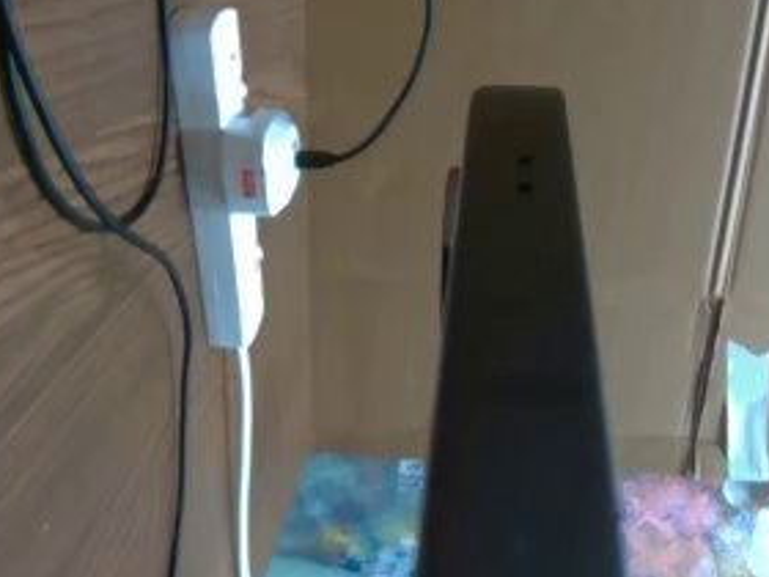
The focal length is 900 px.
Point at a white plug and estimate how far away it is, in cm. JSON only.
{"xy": [237, 144], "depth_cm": 49.2}
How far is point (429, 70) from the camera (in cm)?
87.7
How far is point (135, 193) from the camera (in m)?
0.437
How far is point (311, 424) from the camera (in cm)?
101.9
